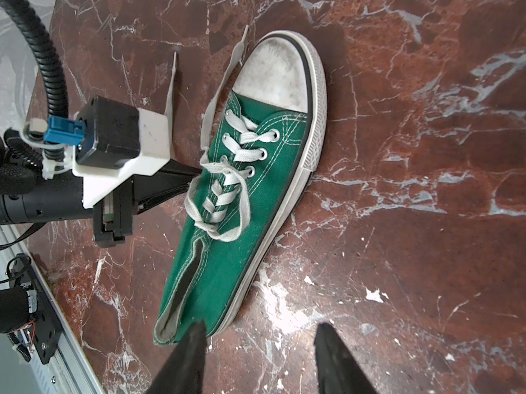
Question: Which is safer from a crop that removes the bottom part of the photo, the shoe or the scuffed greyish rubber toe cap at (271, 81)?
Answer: The scuffed greyish rubber toe cap.

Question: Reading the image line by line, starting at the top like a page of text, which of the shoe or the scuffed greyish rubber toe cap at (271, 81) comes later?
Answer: The shoe.

